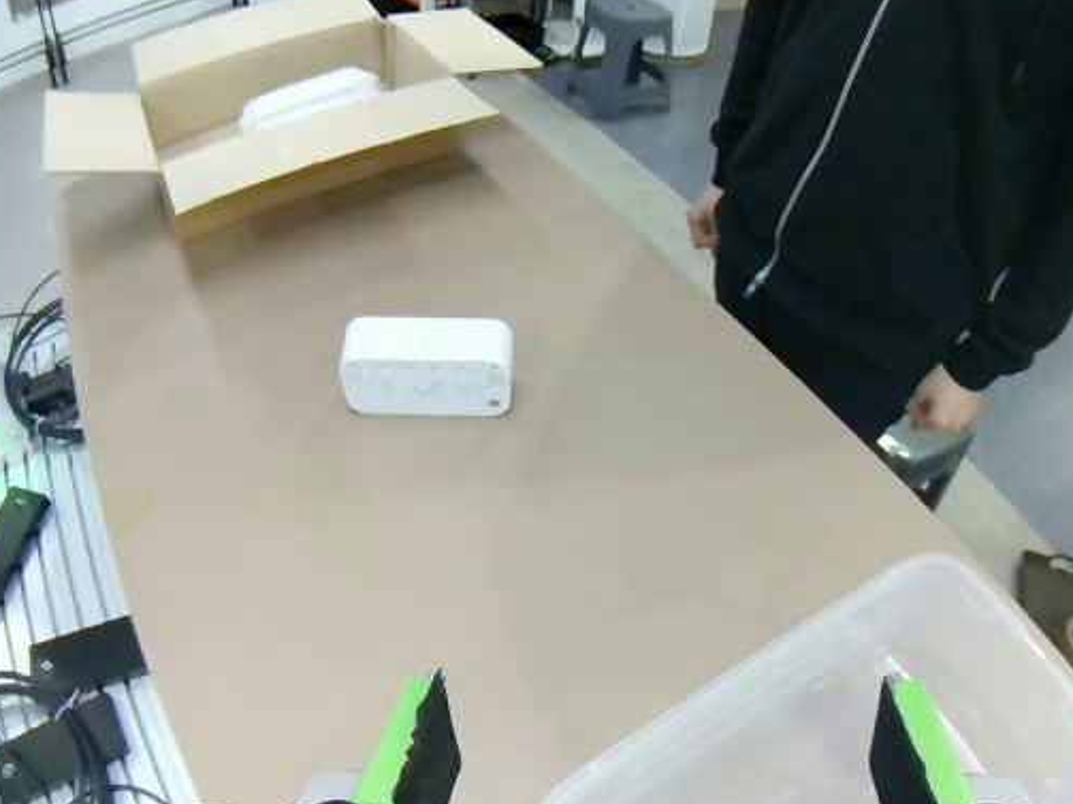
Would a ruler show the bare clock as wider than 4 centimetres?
yes
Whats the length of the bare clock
14 centimetres
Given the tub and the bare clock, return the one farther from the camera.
the bare clock
